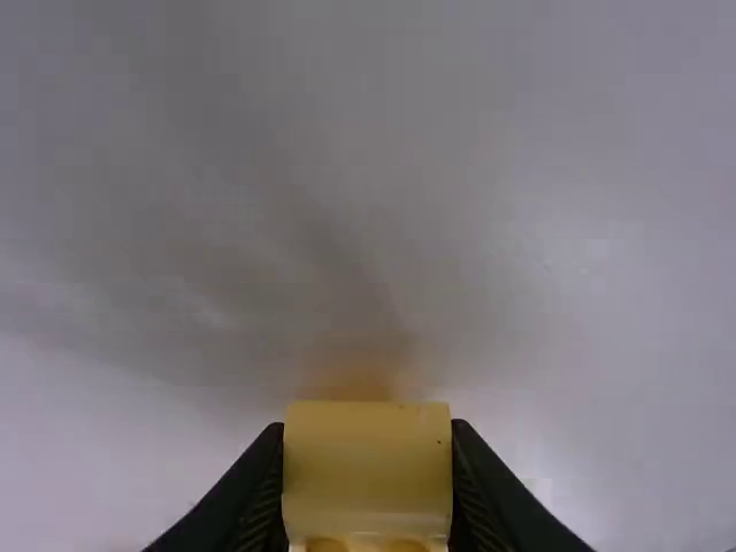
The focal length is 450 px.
<question>Please compute the straight-line distance between the spot at x=84, y=377 and the spot at x=689, y=43. Answer in inches. No need to be exact.</question>
<answer>5 inches</answer>
<question>Give me the range from the camera to the spot at x=84, y=377. Answer in inches. No need to be exact.</question>
<answer>4 inches</answer>
<question>Looking at this photo, what's the depth of the spot at x=104, y=354? Answer in inches. No need to be exact.</question>
<answer>3 inches</answer>
<question>Range to the spot at x=139, y=246? Answer in inches. No need to be exact.</question>
<answer>3 inches</answer>
